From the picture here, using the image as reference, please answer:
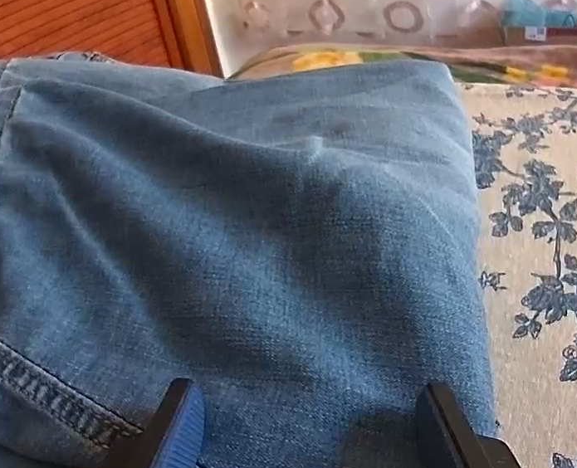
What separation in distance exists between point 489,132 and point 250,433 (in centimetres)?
23.9

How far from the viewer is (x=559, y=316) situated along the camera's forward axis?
0.537 feet

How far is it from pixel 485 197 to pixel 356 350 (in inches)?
5.55

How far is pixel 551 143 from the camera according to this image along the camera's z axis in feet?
0.85

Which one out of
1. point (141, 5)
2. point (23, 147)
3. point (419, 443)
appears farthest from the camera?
point (141, 5)

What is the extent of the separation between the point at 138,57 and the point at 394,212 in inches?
47.02

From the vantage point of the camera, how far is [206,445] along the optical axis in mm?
111

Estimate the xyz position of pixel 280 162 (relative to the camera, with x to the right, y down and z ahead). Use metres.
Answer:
(-0.003, -0.023, 0.161)

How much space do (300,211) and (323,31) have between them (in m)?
2.08

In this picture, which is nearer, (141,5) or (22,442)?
(22,442)

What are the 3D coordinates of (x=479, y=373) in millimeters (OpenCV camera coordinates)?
(48, 35, 119)

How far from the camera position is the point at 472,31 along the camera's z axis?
5.823 feet

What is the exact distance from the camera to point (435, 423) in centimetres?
9.4

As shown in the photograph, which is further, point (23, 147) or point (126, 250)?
point (23, 147)

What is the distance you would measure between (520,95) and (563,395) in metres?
0.24

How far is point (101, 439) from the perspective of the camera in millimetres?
116

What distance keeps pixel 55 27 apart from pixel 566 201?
1.05m

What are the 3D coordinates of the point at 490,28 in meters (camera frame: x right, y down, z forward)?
(0.761, -0.795, 1.737)

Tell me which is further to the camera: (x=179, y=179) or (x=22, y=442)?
(x=179, y=179)

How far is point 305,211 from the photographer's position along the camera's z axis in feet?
0.49

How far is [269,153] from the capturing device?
0.17 metres

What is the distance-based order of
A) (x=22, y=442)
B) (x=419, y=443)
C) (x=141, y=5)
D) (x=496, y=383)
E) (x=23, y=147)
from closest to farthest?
1. (x=419, y=443)
2. (x=22, y=442)
3. (x=496, y=383)
4. (x=23, y=147)
5. (x=141, y=5)

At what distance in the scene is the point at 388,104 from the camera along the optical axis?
213 millimetres
